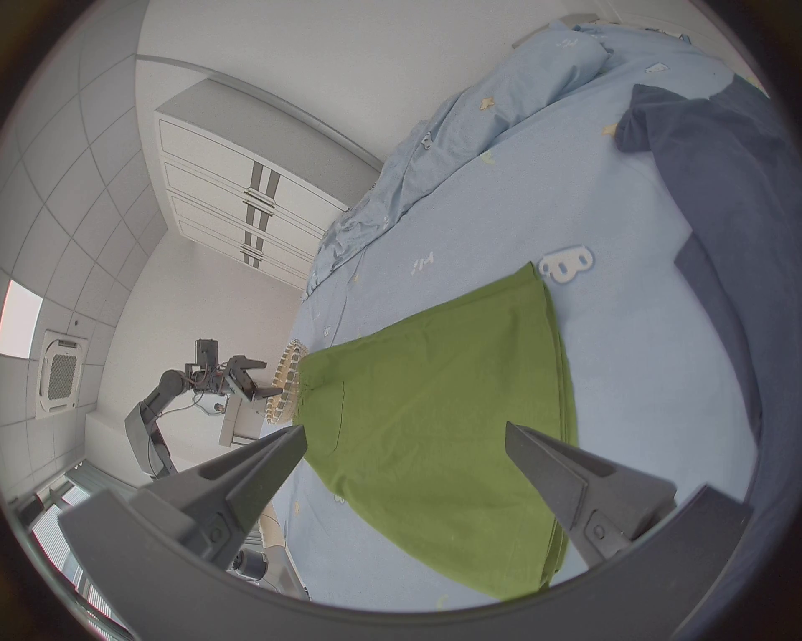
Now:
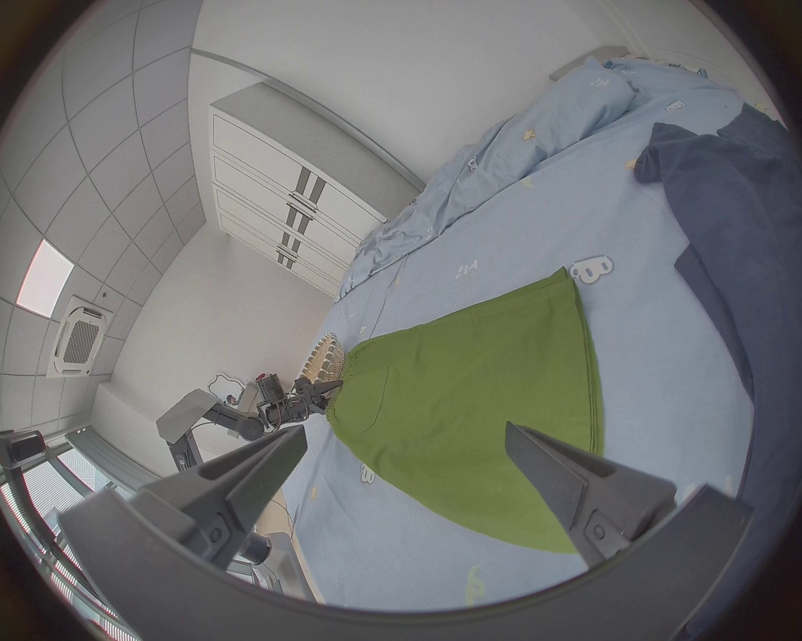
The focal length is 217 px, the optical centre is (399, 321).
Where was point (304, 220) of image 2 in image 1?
[264, 216]
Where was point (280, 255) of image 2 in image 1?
[245, 255]
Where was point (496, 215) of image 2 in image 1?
[453, 198]
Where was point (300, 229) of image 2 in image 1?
[261, 227]
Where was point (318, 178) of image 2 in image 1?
[272, 171]
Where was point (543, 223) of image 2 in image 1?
[505, 205]
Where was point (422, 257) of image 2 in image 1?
[379, 250]
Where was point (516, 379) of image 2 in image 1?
[475, 407]
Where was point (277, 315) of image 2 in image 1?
[251, 317]
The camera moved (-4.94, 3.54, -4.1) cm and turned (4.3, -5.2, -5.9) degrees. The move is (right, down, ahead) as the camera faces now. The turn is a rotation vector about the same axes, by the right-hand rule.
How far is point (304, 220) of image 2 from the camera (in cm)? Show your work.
In image 1: (264, 216)
Lens distortion: too large to triangulate
Depth ≈ 155.3 cm
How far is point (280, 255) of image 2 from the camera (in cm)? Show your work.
In image 1: (245, 255)
Lens distortion: too large to triangulate
Depth ≈ 216.4 cm
